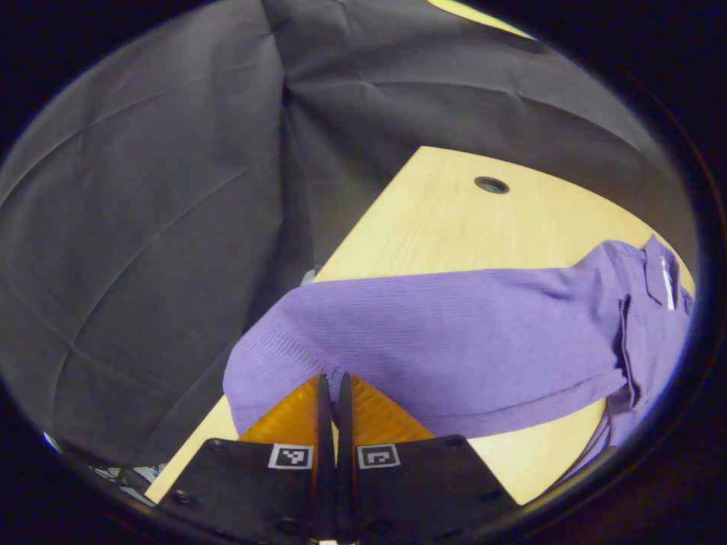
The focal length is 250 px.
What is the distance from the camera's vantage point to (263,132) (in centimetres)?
55.9

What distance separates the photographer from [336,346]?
0.532 feet

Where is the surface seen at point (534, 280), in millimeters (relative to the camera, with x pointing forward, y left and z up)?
(190, -164, -7)

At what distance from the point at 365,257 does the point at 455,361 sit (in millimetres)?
142

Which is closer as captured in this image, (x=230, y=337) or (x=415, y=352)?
(x=415, y=352)

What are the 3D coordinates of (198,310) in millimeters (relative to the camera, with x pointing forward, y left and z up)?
(555, 459, -121)

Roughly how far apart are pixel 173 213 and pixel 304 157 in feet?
1.504

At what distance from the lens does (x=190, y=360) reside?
1.806 feet

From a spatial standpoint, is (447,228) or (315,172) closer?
(447,228)

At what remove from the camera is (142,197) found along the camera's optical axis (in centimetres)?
33.3

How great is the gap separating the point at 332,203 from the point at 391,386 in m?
0.754

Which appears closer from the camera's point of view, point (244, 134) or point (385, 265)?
point (385, 265)

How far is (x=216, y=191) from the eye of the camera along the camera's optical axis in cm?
51.1

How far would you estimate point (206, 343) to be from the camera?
1.971 ft

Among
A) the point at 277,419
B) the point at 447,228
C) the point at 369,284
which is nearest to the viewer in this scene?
the point at 277,419

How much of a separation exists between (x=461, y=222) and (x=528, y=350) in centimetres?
18.8

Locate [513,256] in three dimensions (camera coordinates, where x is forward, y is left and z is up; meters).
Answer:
(0.232, -0.168, 0.021)

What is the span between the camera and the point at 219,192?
520 mm

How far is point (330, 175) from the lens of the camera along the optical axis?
717 millimetres

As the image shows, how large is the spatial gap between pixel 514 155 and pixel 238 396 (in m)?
0.642

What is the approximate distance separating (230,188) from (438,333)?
63.7 cm

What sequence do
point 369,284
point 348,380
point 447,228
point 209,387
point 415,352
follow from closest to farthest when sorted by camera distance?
point 348,380, point 415,352, point 369,284, point 447,228, point 209,387

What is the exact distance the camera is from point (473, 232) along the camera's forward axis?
0.867ft
